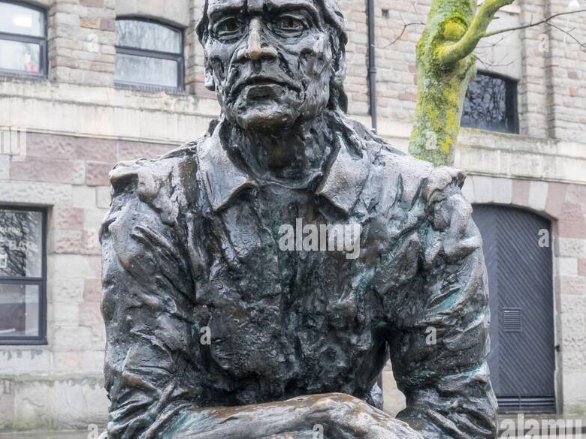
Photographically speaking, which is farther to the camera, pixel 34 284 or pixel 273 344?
pixel 34 284

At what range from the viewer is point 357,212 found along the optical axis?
2.96 m

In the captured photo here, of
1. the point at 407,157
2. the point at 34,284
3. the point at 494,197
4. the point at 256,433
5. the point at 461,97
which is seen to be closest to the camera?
the point at 256,433

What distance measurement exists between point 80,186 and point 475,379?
580 inches

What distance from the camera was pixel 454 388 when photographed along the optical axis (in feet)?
9.33

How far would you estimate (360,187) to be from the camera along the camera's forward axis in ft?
9.85

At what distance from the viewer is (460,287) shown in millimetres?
2931

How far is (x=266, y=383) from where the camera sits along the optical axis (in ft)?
9.63

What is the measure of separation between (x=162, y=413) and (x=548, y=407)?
18950 millimetres

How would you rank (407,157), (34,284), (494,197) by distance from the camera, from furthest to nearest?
(494,197)
(34,284)
(407,157)

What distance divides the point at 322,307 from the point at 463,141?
1792cm

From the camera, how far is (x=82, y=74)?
57.1 feet

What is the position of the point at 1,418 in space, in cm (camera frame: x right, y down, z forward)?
(-392, 267, 1614)

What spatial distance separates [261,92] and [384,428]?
84 centimetres

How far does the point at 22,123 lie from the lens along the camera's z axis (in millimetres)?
16835

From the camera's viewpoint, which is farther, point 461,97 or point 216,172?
point 461,97

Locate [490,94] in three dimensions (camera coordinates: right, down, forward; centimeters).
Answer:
(352, -222, 2154)

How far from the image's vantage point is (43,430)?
16.4m

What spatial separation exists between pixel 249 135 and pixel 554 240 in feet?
62.0

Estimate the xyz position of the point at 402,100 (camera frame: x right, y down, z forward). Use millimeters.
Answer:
(1810, -1962, 19996)

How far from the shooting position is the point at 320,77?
2.92 meters

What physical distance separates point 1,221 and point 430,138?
7618 millimetres

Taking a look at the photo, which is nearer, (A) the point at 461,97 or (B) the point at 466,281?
(B) the point at 466,281
